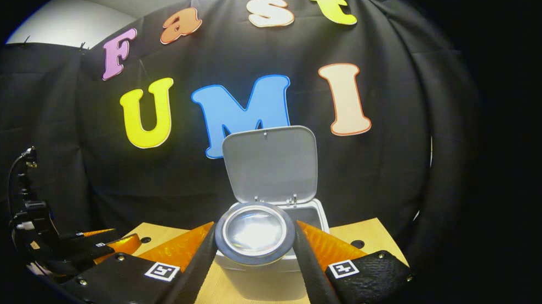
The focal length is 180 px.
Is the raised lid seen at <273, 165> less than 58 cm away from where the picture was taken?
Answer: yes
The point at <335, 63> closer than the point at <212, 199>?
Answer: yes
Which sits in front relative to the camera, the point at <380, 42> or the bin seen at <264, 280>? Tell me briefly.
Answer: I'd say the bin seen at <264, 280>.
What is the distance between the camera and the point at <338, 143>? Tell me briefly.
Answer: I'd say 62.1 cm.
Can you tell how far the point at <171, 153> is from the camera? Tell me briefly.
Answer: 61.1 cm from the camera.
